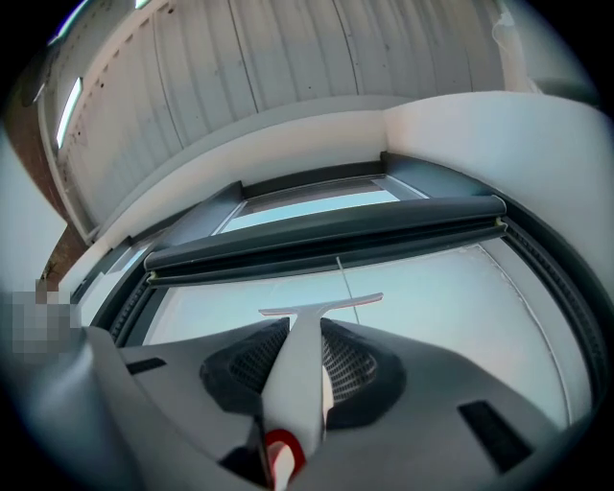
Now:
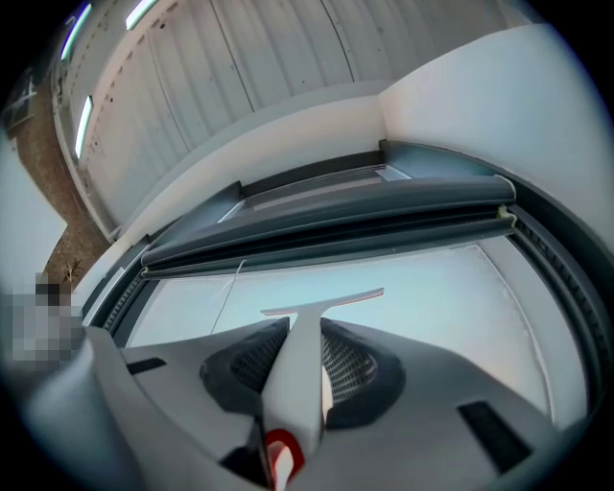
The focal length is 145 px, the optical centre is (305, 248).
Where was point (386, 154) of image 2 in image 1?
[387, 165]
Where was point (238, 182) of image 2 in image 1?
[239, 182]
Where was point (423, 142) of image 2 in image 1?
[425, 158]
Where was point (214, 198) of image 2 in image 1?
[212, 199]
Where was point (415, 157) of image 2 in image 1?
[419, 171]
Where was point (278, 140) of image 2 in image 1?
[284, 143]
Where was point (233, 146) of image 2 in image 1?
[236, 145]
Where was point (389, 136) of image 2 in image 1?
[389, 149]
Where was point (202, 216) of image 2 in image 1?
[206, 216]
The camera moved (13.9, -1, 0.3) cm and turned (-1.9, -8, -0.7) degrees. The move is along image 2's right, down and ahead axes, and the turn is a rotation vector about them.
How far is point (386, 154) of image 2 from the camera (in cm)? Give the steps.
Match in image 1: (387, 165)
Lens distortion: too large to triangulate
Depth ≈ 59.6 cm
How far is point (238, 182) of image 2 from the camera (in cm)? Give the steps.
Match in image 1: (239, 182)
Lens distortion: too large to triangulate
Depth ≈ 85.6 cm
